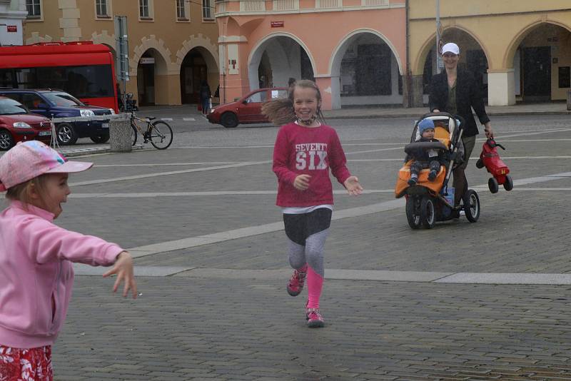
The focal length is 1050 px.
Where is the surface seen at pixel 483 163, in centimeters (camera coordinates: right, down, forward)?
(223, -31, 1184)

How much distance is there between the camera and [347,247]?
32.2 feet

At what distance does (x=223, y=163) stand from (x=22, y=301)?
55.5 feet

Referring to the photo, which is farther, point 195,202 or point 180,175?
point 180,175

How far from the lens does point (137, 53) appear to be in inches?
2409

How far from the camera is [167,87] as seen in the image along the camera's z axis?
6362 cm

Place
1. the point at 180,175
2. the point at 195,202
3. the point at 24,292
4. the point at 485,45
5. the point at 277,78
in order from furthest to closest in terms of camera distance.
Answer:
the point at 277,78
the point at 485,45
the point at 180,175
the point at 195,202
the point at 24,292

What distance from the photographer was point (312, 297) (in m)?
6.74

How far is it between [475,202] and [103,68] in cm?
2757

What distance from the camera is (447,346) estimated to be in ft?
19.5

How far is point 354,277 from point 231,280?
3.17ft

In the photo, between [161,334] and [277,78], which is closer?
[161,334]

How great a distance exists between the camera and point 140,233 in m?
11.2

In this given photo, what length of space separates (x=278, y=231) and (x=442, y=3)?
35463 millimetres

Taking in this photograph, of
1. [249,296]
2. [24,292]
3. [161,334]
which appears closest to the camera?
[24,292]

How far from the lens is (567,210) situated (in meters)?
11.7

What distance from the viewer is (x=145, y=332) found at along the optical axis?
6621 mm

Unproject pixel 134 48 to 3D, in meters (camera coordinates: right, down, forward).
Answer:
(-8.74, -8.20, 60.91)

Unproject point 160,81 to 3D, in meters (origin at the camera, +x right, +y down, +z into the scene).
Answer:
(-7.60, -6.61, 63.84)

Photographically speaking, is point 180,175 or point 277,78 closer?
point 180,175

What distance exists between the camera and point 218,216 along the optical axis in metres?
12.4

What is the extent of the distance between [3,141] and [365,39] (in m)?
26.0

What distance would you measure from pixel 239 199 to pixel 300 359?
8.43 meters
